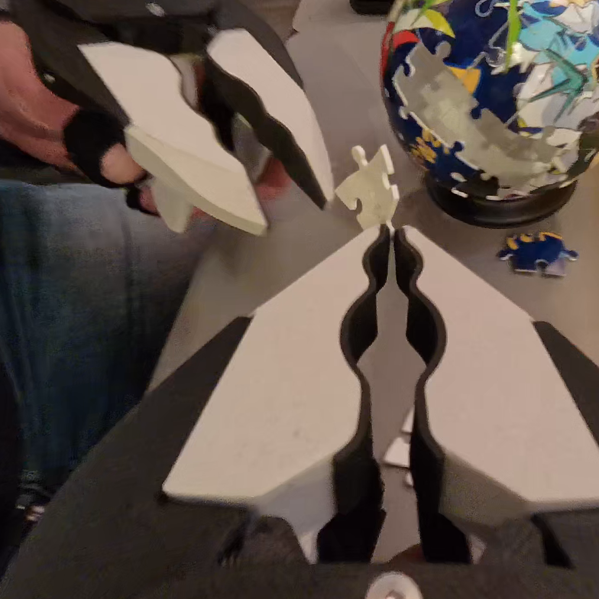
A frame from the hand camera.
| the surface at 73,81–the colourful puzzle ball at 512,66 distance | 6.2 inches |
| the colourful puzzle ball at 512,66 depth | 6.6 inches |
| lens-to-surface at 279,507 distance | 2.7 inches |
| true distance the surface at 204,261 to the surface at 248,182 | 5.4 inches |
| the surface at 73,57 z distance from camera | 7.3 inches |
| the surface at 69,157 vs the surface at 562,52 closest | the surface at 562,52 |
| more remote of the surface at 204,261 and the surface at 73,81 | the surface at 204,261 |
